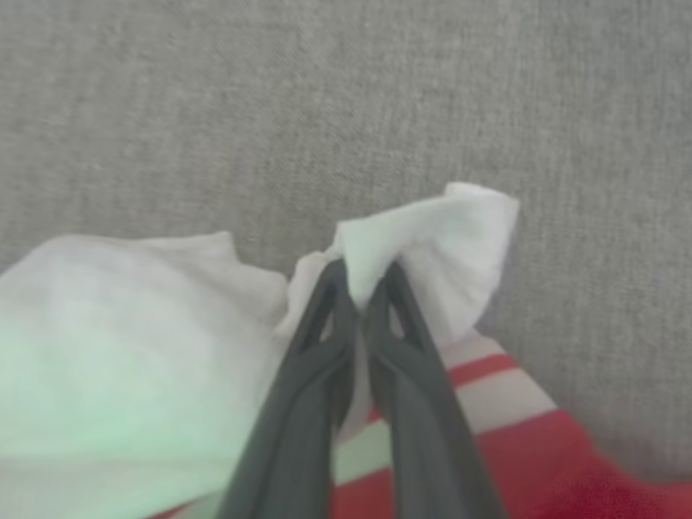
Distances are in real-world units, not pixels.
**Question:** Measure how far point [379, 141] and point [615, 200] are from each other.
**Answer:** About 5.9cm.

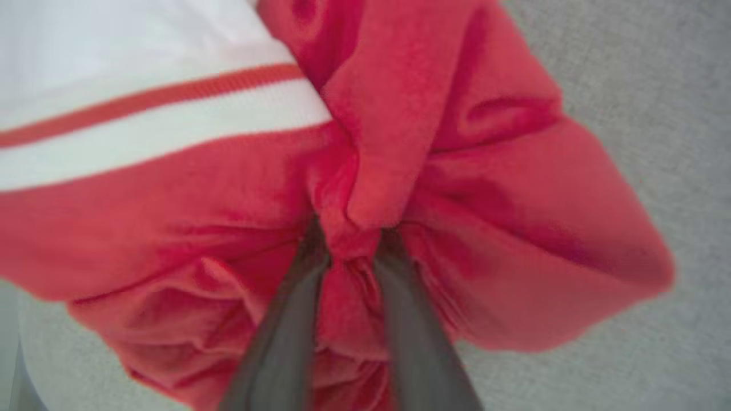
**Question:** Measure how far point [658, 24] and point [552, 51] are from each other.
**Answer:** About 3.6cm.

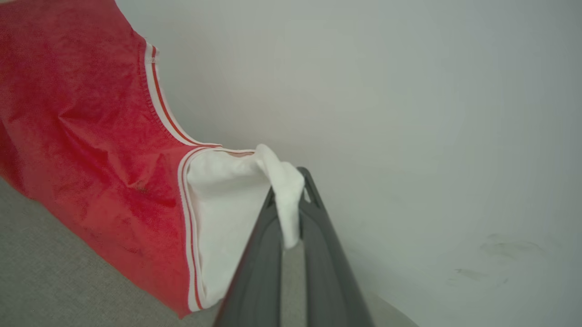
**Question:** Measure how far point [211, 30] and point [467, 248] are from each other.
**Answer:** About 54.7cm.

